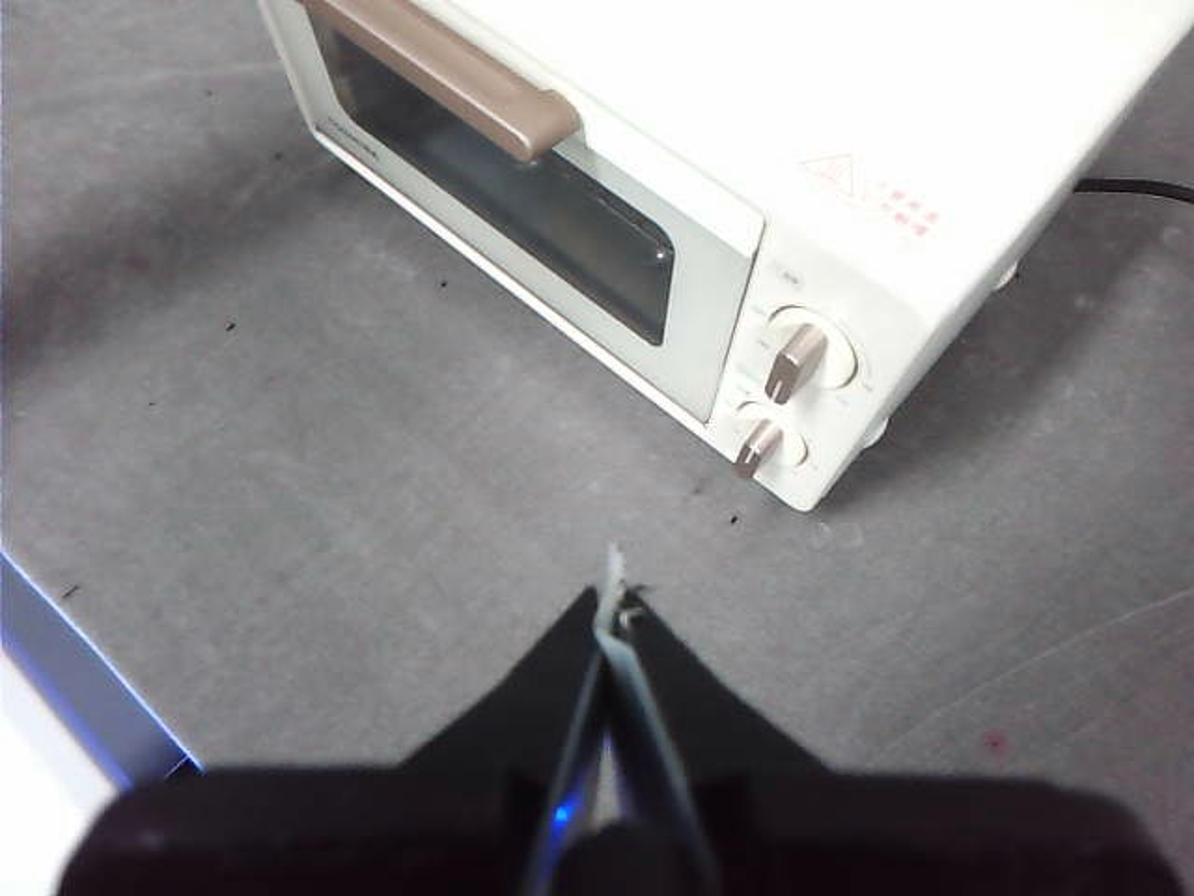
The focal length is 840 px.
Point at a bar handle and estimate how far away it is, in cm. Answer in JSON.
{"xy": [495, 101], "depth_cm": 29.5}
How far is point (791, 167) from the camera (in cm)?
27.3
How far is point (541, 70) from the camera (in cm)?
29.7
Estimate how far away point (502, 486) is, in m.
0.441
